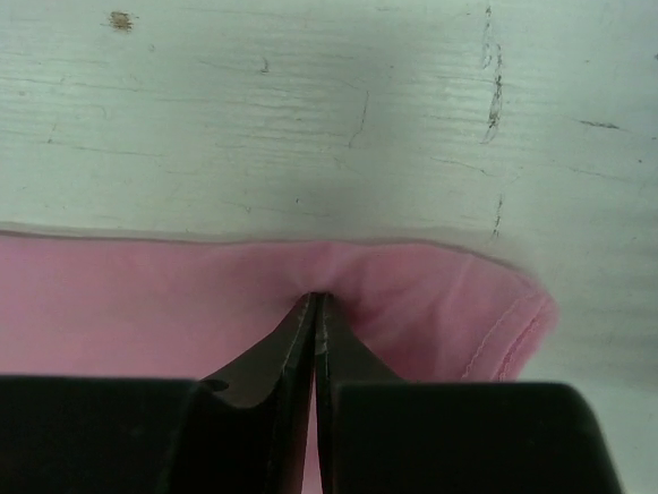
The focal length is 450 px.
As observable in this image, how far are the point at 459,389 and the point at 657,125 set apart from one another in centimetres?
13.5

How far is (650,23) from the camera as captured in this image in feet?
0.393

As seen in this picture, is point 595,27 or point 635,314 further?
point 635,314

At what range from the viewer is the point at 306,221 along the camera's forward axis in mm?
144

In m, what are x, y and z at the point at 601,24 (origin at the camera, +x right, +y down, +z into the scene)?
(0.075, -0.061, 0.121)

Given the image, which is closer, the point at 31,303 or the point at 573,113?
the point at 573,113

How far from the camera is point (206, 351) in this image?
0.528 feet

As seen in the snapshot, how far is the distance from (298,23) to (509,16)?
59 millimetres

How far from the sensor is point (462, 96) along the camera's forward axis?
0.129 m

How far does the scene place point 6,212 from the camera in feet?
0.497

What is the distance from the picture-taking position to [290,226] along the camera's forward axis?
14.5cm

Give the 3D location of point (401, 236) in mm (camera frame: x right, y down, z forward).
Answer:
(23, -3, 143)

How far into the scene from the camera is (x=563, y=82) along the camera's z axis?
12.6 centimetres

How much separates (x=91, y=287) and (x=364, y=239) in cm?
9.8

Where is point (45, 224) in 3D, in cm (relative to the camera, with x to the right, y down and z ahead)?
(-9.7, -0.7, 15.2)

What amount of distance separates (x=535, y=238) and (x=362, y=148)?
0.062 meters

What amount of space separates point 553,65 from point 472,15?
2.7cm

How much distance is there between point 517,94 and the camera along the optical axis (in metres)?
0.128

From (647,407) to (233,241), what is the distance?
0.157 metres

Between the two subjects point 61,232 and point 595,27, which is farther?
point 61,232

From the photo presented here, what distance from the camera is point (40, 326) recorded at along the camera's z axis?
16.3 cm
